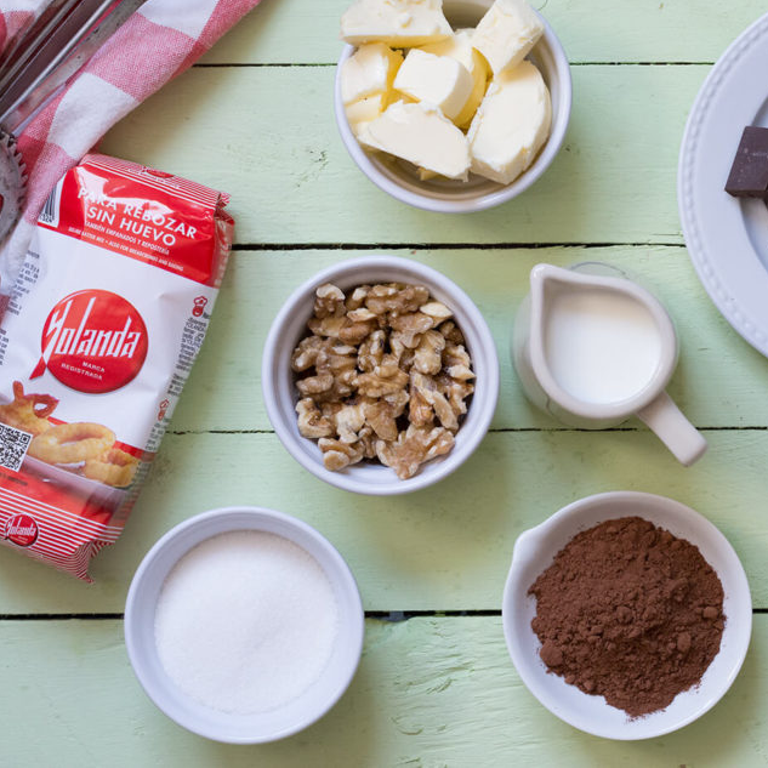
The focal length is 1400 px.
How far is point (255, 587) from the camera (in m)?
0.63
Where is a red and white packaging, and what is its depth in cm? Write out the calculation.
Position in the image: (87, 359)
Opposite edges: (17, 546), (163, 174)
Size in the image = √((163 − 17)² + (546 − 174)²) = 400 px
True size ≈ 18.1 cm
Depth = focal length × true size ÷ size in the image = 1400 × 18.1 ÷ 400 = 63.4 cm
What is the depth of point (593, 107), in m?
0.67
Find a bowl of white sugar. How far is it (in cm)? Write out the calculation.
Position in the image: (243, 624)
Opposite edges: (131, 584), (354, 664)
Size in the image = √((354 − 131)² + (664 − 584)²) = 237 px
True size ≈ 10.7 cm
Depth = focal length × true size ÷ size in the image = 1400 × 10.7 ÷ 237 = 63.2 cm
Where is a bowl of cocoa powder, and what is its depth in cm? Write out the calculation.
Position in the image: (627, 614)
Opposite edges: (518, 540), (732, 683)
Size in the image = √((732 − 518)² + (683 − 540)²) = 257 px
True size ≈ 11.7 cm
Depth = focal length × true size ÷ size in the image = 1400 × 11.7 ÷ 257 = 63.7 cm
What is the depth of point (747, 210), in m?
0.66
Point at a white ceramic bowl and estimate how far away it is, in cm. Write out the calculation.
Position in the image: (595, 706)
Opposite edges: (512, 550), (734, 678)
Size in the image = √((734 − 512)² + (678 − 550)²) = 256 px
True size ≈ 11.7 cm
Depth = focal length × true size ÷ size in the image = 1400 × 11.7 ÷ 256 = 64.0 cm
